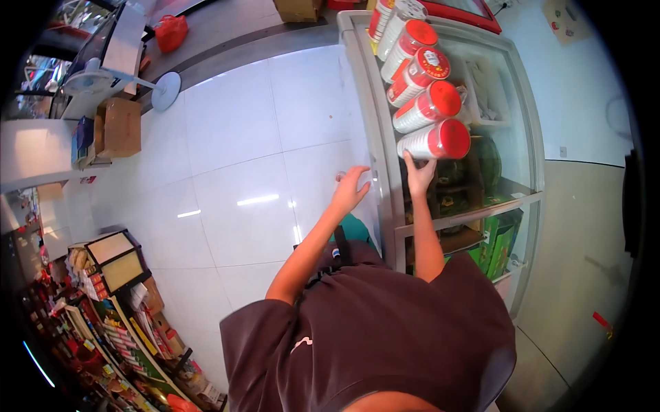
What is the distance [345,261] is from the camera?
21.65 inches

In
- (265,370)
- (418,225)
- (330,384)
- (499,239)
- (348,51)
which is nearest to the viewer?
(330,384)

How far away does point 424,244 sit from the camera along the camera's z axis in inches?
18.55

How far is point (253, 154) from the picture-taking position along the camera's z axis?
4.733ft

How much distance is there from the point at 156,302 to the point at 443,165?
8.893 ft

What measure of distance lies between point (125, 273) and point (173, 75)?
6.450 ft

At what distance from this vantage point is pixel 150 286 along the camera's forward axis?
1567mm

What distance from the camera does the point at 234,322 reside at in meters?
0.325

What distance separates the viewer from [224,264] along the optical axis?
5.132 feet

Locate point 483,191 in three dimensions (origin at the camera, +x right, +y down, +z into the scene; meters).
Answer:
(0.744, -0.059, 0.732)

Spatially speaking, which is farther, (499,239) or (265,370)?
(499,239)

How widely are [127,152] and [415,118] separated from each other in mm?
2421

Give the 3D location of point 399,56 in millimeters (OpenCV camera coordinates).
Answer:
(222, -400, 436)

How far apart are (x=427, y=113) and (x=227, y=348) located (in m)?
0.645

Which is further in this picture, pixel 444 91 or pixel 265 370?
pixel 444 91

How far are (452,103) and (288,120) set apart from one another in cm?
123.7

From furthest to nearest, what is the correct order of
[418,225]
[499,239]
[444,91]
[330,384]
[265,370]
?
[499,239] > [418,225] > [444,91] > [265,370] > [330,384]

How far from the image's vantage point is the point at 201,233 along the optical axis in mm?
1575

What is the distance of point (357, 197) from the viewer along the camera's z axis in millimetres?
532

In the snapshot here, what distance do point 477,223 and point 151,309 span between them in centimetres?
281.7

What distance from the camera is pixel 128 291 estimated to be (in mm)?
1290

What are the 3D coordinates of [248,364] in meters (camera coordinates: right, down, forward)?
(-0.098, 0.226, 0.224)

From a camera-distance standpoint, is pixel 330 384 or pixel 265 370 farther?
pixel 265 370
